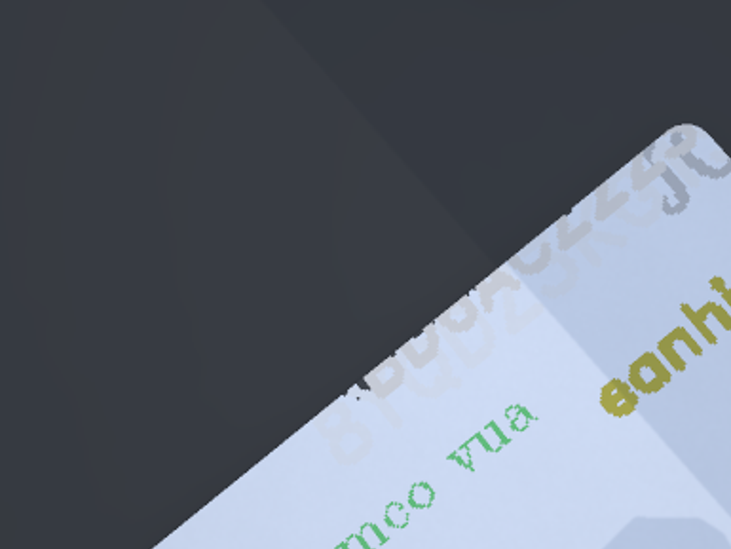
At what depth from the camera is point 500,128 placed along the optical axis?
0.358 ft

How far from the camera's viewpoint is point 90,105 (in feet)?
0.393

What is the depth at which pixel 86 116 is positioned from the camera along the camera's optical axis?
120mm

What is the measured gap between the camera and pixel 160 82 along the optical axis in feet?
0.388

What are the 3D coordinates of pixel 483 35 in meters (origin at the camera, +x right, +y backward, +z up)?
(0.014, -0.110, 0.029)

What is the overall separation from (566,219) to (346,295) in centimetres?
2.8

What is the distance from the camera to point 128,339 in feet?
0.382

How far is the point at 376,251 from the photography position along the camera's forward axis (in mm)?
111

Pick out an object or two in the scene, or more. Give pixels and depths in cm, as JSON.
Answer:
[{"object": "card", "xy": [597, 462], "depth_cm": 10.3}]

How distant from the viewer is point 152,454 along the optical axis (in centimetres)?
11.5

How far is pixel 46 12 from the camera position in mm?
122

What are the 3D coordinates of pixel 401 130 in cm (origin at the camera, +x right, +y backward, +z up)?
(0.4, -11.1, 1.8)
